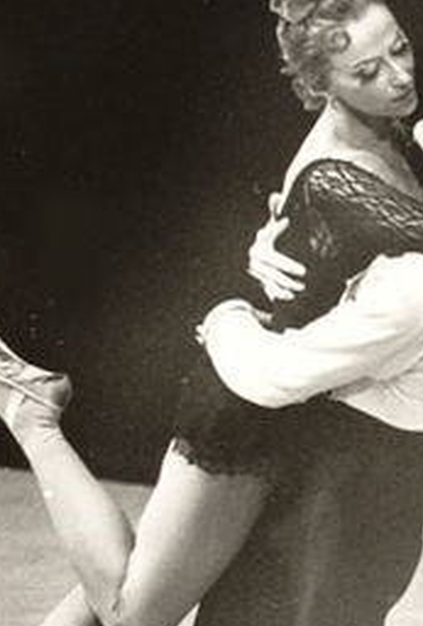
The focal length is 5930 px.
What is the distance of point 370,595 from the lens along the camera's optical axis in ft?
32.5

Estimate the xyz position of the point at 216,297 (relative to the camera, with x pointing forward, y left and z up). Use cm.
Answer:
(1050, -1, 3)

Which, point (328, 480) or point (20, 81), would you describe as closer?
point (328, 480)

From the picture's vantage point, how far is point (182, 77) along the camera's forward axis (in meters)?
12.4

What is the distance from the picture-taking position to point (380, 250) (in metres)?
9.70

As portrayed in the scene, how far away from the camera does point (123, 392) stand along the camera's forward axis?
1137 cm

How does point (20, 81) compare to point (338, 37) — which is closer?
point (338, 37)

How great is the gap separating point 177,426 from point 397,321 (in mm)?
498

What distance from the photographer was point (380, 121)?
9908 mm

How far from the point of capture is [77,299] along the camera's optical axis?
11335 mm

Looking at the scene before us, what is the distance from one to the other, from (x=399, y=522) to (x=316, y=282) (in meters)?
0.43

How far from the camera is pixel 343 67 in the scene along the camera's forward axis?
9.88 meters

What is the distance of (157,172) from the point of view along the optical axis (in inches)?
489

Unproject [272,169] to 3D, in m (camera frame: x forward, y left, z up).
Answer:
(10.95, -0.11, 0.26)

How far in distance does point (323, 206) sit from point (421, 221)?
8.0 inches

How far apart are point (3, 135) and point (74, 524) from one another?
208 centimetres

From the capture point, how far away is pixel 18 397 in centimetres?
1008

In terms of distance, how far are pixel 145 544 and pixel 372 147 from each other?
0.77 meters

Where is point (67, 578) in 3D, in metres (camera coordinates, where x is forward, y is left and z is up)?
(13.02, 0.32, -0.58)

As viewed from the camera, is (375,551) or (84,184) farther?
(84,184)

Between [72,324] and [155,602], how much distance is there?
1292mm
